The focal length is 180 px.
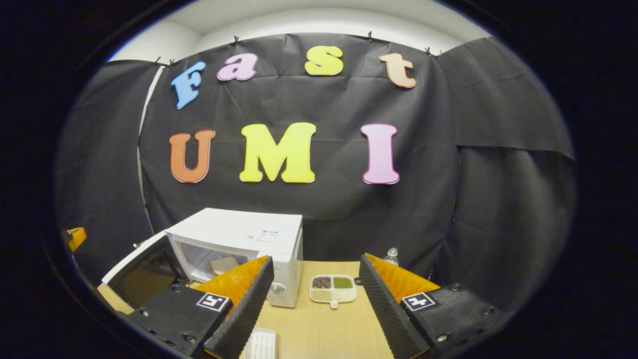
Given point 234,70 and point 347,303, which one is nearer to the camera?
point 347,303

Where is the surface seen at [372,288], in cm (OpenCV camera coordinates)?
(3.8, 8.5, 9.6)

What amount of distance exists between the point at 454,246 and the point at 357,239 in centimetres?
54.0

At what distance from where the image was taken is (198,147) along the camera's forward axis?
726 mm

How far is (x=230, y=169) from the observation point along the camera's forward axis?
0.774m

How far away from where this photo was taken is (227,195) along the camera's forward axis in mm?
779

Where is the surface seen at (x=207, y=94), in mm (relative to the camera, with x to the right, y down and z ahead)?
(-591, -535, 705)

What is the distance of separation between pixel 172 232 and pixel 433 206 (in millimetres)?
1069

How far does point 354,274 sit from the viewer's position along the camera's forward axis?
1.906 feet

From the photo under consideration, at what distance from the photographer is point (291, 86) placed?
2.431 feet

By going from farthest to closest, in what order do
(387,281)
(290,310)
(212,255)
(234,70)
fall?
(234,70) → (212,255) → (290,310) → (387,281)

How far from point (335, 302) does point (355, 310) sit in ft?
0.235

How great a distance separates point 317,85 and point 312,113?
0.173m

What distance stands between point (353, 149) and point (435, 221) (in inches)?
23.03

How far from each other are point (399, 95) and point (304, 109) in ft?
1.570

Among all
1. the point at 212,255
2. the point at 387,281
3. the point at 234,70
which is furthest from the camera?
the point at 234,70

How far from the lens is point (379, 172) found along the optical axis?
74.6cm

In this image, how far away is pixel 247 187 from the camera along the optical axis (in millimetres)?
792

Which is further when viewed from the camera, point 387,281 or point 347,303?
point 347,303

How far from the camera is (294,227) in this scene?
0.518 m

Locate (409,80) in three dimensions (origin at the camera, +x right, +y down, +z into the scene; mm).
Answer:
(485, -608, 701)

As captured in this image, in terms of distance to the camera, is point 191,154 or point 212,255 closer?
point 212,255

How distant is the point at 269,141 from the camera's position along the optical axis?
0.773 metres
